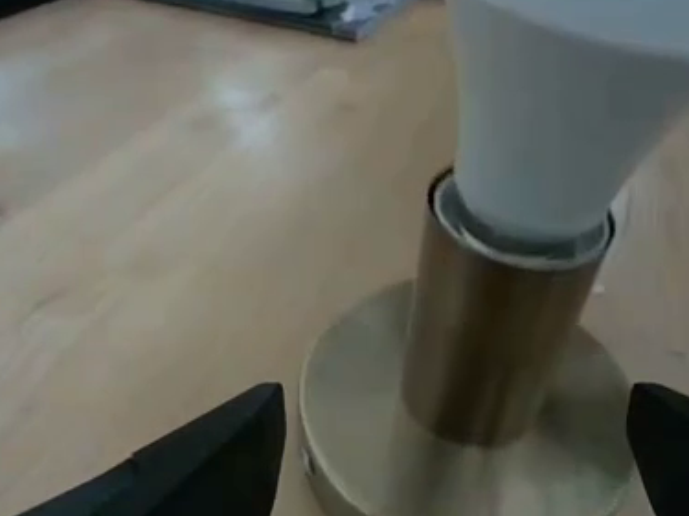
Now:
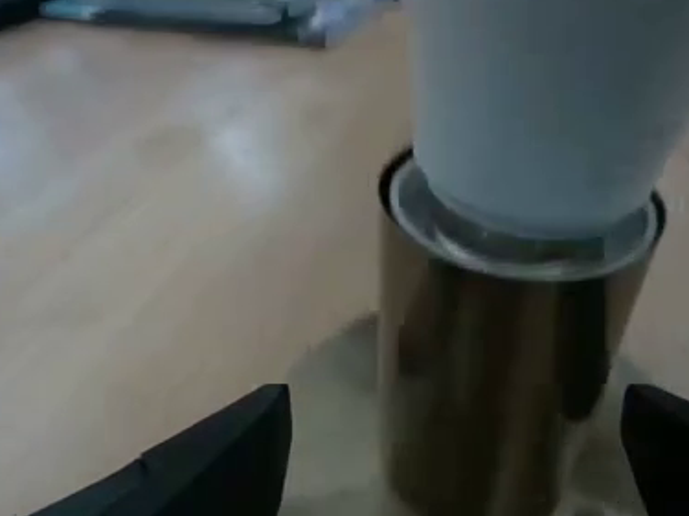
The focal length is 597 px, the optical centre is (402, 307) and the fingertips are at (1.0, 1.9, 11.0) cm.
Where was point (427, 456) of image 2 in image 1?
[436, 386]
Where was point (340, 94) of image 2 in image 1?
[370, 87]
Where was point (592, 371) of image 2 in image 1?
[557, 336]
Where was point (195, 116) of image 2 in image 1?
[233, 100]
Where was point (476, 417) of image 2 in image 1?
[475, 362]
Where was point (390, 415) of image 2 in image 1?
[412, 359]
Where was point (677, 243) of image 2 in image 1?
[644, 248]
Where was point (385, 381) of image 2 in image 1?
[411, 333]
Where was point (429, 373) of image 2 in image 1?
[443, 329]
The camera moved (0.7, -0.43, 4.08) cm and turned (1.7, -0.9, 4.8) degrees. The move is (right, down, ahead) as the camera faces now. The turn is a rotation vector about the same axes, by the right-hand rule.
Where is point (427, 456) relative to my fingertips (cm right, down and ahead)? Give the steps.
In image 1: (436, 386)
Lens distortion: small
Corrected for the turn = (436, 386) rotated by (-1.7, 0.9, -4.8) degrees = (453, 401)
Shift in y = 401 - 456 = -55 px
Pixels from centre = 401 - 307 = 94 px
Depth = (focal length * move down - pixels from centre * move ahead) / shift = (597 * (-0.43) - 94 * 4.08) / (-55) = (-256.71 - 383.52) / (-55) = -640.23 / (-55) = 11.6 cm
Right of the camera = (x - centre x) * depth / focal length = (427 - 402) * 11.6 / 597 = 0.5 cm
Down from the camera = (y - centre y) * depth / focal length = (456 - 307) * 11.6 / 597 = 2.9 cm
Offset = (right, down, depth) - fingertips = (0.5, 2.9, 11.6) - (1.0, 1.9, 11.0) = (-0.5, 1.0, 0.6) cm
Would the fingertips close on that exact spot? maybe
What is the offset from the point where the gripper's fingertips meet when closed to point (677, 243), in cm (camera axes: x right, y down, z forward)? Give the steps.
In image 1: (644, 248)
Lens distortion: small
Corrected for the turn = (644, 248) rotated by (-1.7, 0.9, -4.8) degrees = (649, 245)
Shift in x = 649 - 677 = -28 px
Pixels from centre = 649 - 402 = 247 px
Depth = (focal length * move right - pixels from centre * move ahead) / shift = (597 * 0.7 - 247 * 4.08) / (-28) = (417.9 - 1007.76) / (-28) = -589.86 / (-28) = 21.1 cm
Right of the camera = (x - centre x) * depth / focal length = (677 - 402) * 21.1 / 597 = 9.7 cm
Down from the camera = (y - centre y) * depth / focal length = (243 - 307) * 21.1 / 597 = -2.3 cm
Offset = (right, down, depth) - fingertips = (9.7, -2.3, 21.1) - (1.0, 1.9, 11.0) = (8.7, -4.2, 10.1) cm
Would the fingertips close on that exact spot? no
